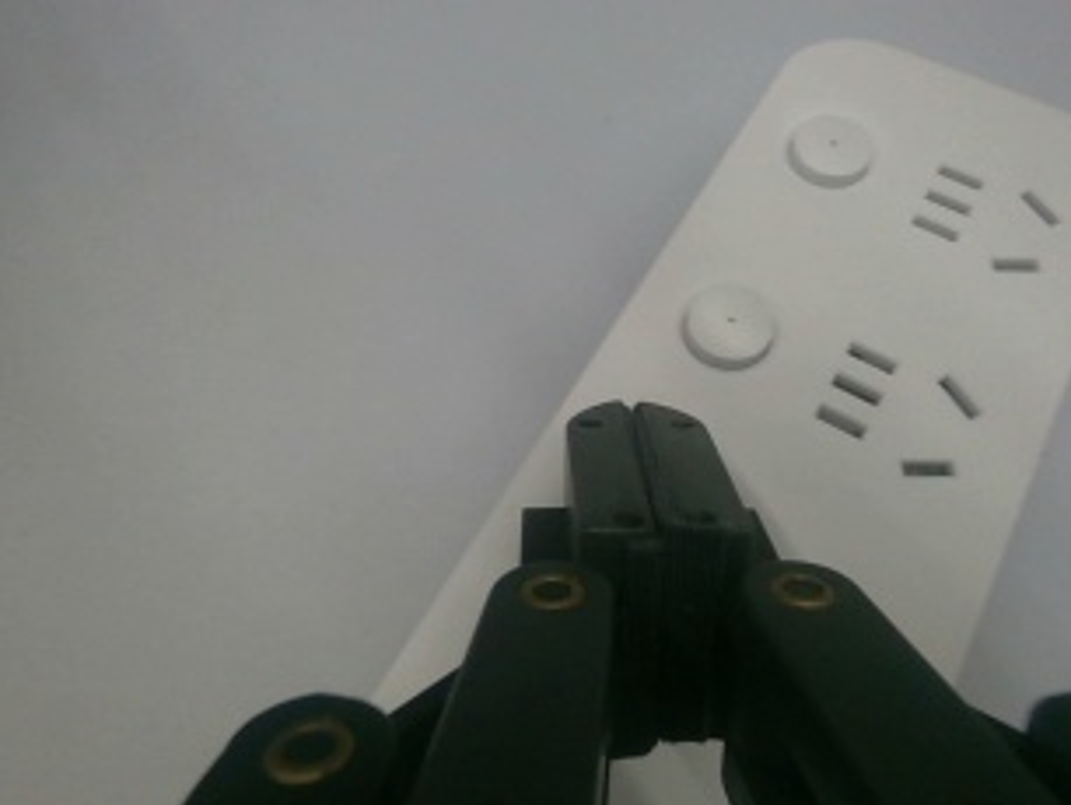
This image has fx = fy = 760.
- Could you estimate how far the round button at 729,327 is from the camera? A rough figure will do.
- 0.12 metres.
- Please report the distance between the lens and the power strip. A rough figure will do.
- 0.12 metres.
